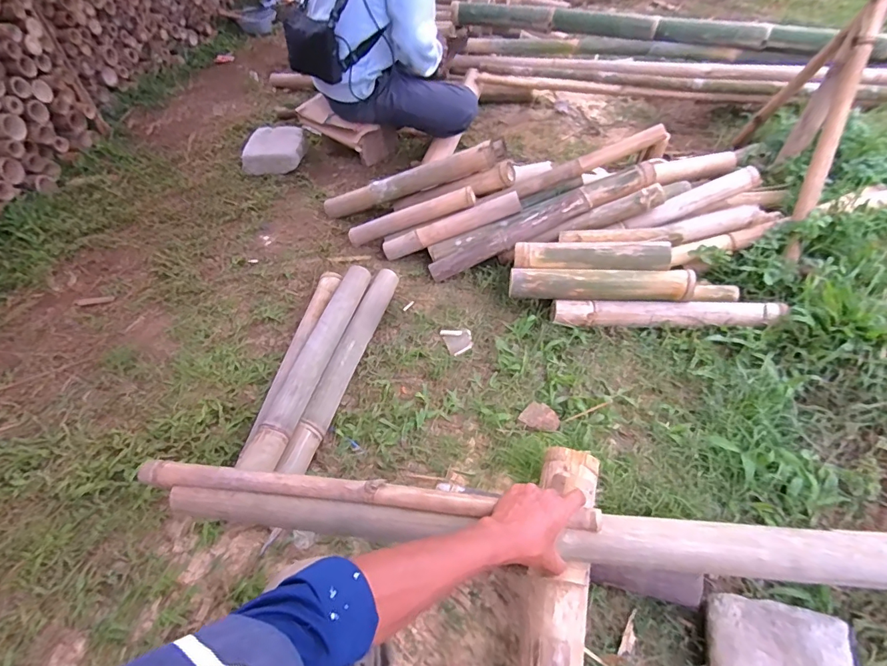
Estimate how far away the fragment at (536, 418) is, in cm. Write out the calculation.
Edge pixels: (517, 417), (559, 417)
Actual size ≈ 8.9 cm
Size in the image = 559 - 517 = 42 px
Focal length ≈ 460 px
Depth = focal length × actual size / size in the image = 460 × 8.9 / 42 = 97.5 cm
